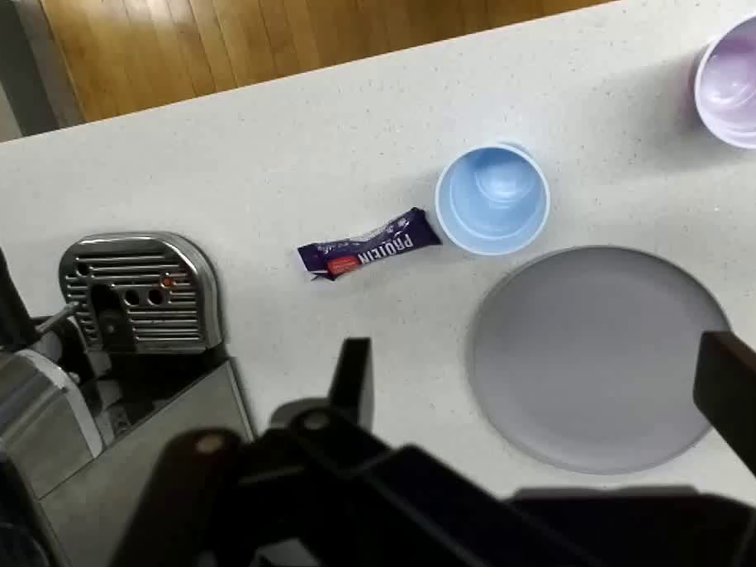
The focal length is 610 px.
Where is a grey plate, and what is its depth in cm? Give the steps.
Pixel: (594, 319)
Opposite edges: (571, 468), (617, 248)
Span in the image = √((617 − 571)² + (468 − 248)²) = 225 px
Actual span ≈ 24.6 cm
Depth = focal length × actual span / span in the image = 610 × 24.6 / 225 = 66.7 cm
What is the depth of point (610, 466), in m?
0.65
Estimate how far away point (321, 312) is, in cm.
68.5
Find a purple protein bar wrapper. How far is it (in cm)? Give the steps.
Pixel: (337, 257)
Opposite edges: (304, 266), (429, 225)
Span in the image = √((429 − 304)² + (266 − 225)²) = 132 px
Actual span ≈ 14.1 cm
Depth = focal length × actual span / span in the image = 610 × 14.1 / 132 = 65.2 cm
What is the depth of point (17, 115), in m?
1.43
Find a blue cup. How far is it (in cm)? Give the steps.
Pixel: (492, 191)
Opposite edges: (436, 211), (547, 189)
Span in the image = √((547 − 436)² + (211 − 189)²) = 113 px
Actual span ≈ 9.5 cm
Depth = focal length × actual span / span in the image = 610 × 9.5 / 113 = 51.3 cm
